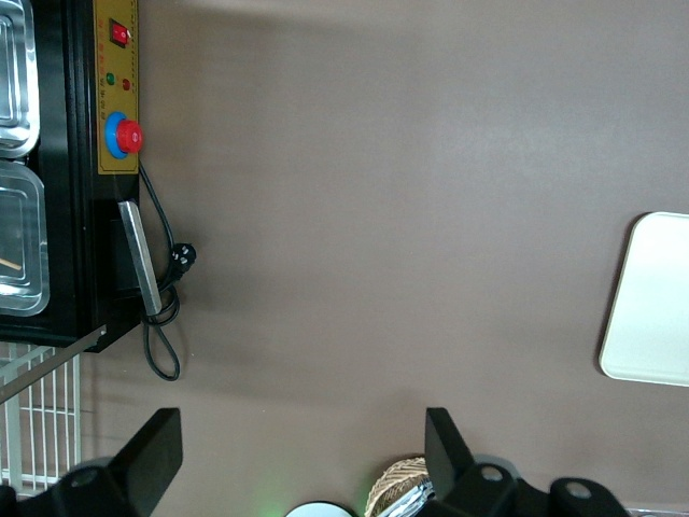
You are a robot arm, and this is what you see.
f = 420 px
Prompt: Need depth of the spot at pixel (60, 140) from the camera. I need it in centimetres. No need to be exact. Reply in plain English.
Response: Depth: 44 cm.

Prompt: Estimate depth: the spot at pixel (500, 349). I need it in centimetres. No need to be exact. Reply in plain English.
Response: 64 cm.

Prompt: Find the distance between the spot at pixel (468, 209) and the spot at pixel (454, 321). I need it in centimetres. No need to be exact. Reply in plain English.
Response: ~17 cm

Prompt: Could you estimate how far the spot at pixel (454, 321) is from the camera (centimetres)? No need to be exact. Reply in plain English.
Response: It's roughly 63 cm from the lens.

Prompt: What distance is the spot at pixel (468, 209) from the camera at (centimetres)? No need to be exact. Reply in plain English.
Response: I'd say 59 cm.

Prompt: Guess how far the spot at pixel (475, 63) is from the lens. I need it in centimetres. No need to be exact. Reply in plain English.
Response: The depth is 55 cm.

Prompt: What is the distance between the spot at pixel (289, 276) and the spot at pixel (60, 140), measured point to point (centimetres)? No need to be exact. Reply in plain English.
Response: Close to 32 cm.

